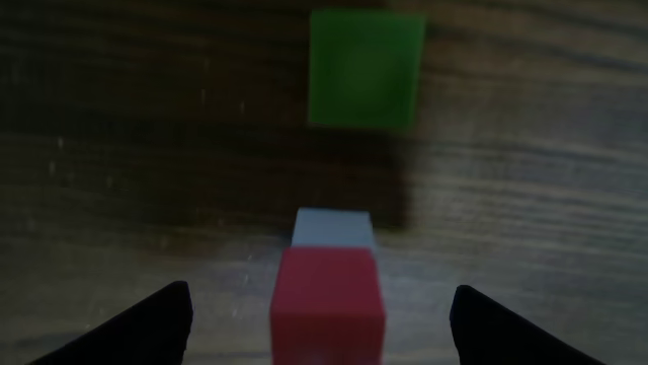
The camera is 10.8 cm above the table.
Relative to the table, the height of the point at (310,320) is 5.3 cm.
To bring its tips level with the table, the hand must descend 3.1 cm.
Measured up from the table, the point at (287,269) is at 3.8 cm.
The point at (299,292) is 4.6 cm above the table.
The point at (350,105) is 2.5 cm above the table.
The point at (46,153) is 0.0 cm above the table.
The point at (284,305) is 5.0 cm above the table.
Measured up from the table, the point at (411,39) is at 2.5 cm.
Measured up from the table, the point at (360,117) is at 2.5 cm.
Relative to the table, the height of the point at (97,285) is 0.0 cm.
